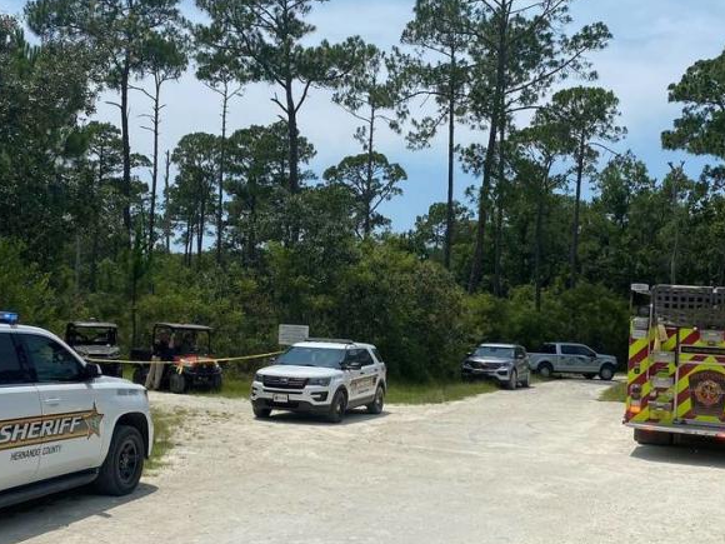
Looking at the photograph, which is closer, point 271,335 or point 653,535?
point 653,535

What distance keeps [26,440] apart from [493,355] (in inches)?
1078

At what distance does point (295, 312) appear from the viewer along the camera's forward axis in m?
30.2

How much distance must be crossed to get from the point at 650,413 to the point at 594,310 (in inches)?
1508

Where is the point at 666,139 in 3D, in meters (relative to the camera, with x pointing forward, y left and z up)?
(46.68, -15.19, 6.58)

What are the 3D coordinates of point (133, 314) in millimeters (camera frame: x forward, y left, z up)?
(28284, 7189, -1334)

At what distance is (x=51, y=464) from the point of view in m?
8.40

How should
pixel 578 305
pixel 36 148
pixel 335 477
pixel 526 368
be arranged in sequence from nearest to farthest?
pixel 335 477 → pixel 36 148 → pixel 526 368 → pixel 578 305

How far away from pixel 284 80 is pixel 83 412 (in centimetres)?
3250

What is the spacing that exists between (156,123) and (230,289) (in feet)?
58.1

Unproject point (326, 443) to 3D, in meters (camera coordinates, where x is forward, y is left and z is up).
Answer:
(15.07, 0.60, -2.86)

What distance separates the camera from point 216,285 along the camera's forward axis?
1161 inches

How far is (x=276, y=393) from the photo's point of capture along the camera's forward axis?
1807 cm

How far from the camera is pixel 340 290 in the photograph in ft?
101

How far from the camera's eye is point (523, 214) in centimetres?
6328

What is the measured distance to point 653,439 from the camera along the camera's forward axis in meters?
16.4

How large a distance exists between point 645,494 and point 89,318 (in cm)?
2055

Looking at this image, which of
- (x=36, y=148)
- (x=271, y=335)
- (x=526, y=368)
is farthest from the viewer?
(x=526, y=368)

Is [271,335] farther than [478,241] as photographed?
No

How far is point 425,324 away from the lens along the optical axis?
32.5m

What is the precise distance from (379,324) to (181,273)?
23.5ft

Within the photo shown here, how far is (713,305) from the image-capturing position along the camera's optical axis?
51.4 feet

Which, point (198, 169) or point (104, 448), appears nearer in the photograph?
point (104, 448)
